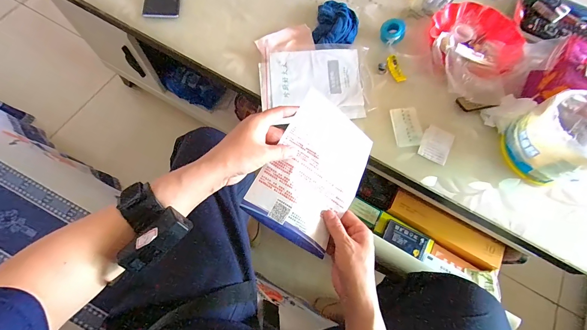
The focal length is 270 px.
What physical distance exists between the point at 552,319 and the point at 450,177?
2.743ft

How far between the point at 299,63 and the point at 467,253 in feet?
1.931

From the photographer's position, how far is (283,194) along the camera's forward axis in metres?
0.370

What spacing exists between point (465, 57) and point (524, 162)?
9.32 inches

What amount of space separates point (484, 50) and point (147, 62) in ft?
2.876

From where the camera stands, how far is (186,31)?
59.8 centimetres

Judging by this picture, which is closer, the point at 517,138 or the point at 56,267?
the point at 56,267

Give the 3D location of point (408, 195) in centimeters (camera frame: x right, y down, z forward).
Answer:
(27.5, 7.2, 65.7)

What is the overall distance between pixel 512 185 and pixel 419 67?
0.303 metres

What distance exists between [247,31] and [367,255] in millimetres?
535

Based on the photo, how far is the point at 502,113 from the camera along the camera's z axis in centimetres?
54.2

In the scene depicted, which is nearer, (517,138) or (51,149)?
(517,138)

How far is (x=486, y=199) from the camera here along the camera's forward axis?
516mm

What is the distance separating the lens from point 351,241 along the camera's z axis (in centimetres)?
35.5

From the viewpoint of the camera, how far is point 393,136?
54.4cm

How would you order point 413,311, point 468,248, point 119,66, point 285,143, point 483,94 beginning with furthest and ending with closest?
point 119,66 → point 468,248 → point 483,94 → point 413,311 → point 285,143

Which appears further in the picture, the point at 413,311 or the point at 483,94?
the point at 483,94

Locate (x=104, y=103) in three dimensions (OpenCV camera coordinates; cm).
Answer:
(-74.5, -24.1, 108.0)

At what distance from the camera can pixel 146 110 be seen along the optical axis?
1146 millimetres

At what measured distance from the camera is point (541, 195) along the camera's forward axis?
0.534m

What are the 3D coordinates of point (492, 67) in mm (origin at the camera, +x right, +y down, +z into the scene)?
(411, -200, 566)

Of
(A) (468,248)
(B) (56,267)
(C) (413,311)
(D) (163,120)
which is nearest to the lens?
(B) (56,267)

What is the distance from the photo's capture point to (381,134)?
0.550 meters
